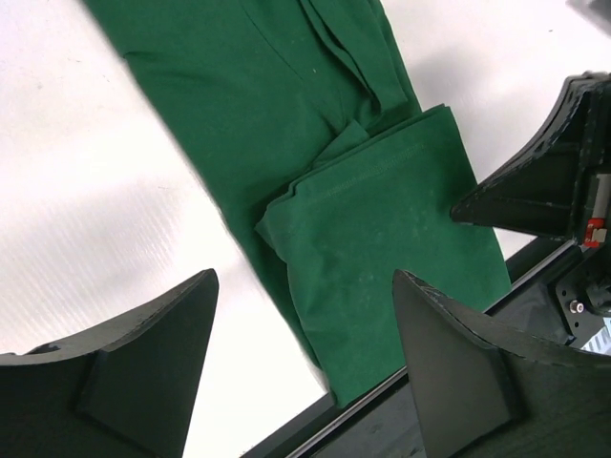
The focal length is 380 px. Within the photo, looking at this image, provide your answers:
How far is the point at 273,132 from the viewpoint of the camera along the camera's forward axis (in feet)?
0.96

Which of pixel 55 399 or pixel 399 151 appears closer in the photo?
pixel 55 399

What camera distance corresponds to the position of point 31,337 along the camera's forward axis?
254 mm

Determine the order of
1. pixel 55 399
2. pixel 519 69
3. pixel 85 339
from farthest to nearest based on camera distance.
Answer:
pixel 519 69 > pixel 85 339 > pixel 55 399

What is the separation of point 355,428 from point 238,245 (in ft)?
0.63

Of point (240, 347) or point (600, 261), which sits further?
point (600, 261)

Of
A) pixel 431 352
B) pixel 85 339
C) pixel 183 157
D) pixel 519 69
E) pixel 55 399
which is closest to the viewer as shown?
pixel 55 399

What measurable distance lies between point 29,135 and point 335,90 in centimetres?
21.6

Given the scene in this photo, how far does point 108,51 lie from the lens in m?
0.26

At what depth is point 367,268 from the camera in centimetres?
30.4

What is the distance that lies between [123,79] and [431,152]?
237mm

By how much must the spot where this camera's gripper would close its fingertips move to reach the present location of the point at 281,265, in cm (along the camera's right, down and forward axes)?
(-1.1, 1.0, 15.2)

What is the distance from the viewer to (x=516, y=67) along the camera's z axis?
0.37 meters

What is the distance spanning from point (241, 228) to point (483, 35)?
0.29 metres

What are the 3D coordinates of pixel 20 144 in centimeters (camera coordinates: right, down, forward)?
(-17.5, -5.4, 24.6)

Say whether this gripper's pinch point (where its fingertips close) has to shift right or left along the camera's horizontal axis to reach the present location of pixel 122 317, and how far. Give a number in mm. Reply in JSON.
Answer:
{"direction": "left", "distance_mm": 44}

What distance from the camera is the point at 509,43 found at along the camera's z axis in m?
0.37

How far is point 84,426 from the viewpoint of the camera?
0.221 feet

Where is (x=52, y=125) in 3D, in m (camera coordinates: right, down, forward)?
(-0.158, -0.068, 0.251)

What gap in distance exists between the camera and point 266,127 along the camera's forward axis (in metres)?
0.29

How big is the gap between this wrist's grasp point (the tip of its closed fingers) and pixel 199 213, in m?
0.15

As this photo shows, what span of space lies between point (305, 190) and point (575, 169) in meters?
0.17

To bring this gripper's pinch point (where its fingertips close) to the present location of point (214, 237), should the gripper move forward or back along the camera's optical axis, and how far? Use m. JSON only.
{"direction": "forward", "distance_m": 0.138}

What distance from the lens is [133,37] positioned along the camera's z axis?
25.9 centimetres

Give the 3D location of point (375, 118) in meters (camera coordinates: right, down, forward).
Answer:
(0.064, -0.092, 0.313)

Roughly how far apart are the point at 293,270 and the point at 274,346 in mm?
71

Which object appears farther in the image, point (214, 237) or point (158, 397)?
point (214, 237)
